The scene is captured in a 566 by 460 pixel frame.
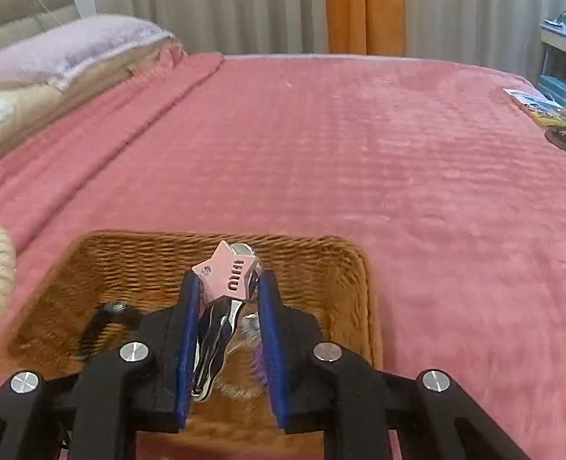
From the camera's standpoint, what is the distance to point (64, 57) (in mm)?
712

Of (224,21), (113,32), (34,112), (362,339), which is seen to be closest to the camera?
(362,339)

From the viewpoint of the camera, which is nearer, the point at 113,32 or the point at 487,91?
the point at 487,91

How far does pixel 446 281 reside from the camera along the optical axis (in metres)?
0.342

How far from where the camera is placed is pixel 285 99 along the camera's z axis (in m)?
0.801

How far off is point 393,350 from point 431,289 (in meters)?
0.083

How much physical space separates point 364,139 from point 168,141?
1.194 feet

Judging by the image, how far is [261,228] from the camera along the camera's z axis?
16.68 inches

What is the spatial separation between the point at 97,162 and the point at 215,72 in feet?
2.108

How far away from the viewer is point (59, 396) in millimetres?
63

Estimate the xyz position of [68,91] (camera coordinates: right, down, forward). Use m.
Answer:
(-0.507, -0.327, 0.702)

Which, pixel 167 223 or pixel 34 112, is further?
pixel 34 112

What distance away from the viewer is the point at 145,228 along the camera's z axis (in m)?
0.430

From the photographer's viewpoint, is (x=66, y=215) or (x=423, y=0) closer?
(x=66, y=215)

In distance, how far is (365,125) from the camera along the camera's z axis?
2.157 ft

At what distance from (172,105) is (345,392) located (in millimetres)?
866

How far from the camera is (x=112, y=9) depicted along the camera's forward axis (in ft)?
5.492

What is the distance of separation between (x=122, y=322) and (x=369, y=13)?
5.989ft

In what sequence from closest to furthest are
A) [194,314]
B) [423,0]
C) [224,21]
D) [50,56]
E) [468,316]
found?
[194,314], [468,316], [50,56], [423,0], [224,21]

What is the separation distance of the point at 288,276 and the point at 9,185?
1.739ft

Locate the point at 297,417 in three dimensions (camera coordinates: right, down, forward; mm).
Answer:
(4, 39, 69)

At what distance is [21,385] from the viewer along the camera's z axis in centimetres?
5.7

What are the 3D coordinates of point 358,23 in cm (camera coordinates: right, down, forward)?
(41.8, -102.1, 157.8)
